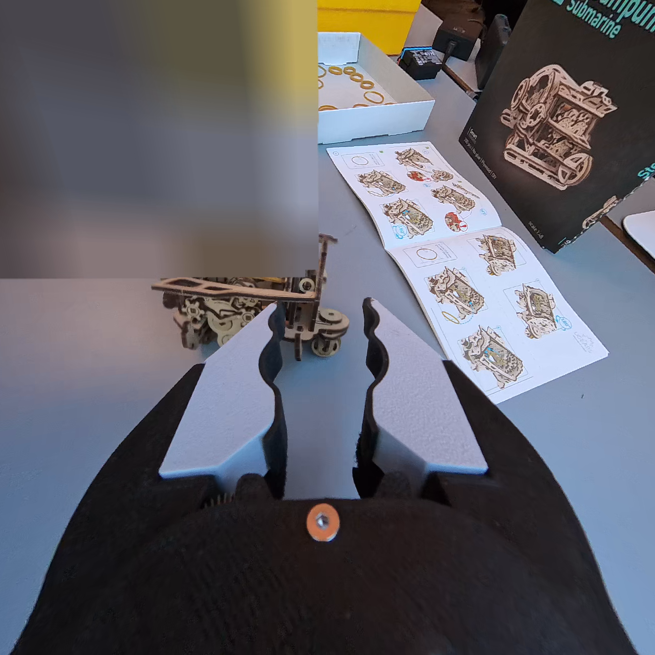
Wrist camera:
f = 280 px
Operator: Am I right that the spot at x=268, y=324 is closer to the camera than the spot at x=596, y=546, or not? Answer yes or no.
Robot: yes
Operator: Am I right that the spot at x=69, y=490 is closer to the camera than the spot at x=473, y=281, or not? Answer yes or no.
Robot: yes
Operator: Am I right that the spot at x=415, y=330 is closer to the camera than the spot at x=273, y=649, or not? Answer yes or no.
Robot: no
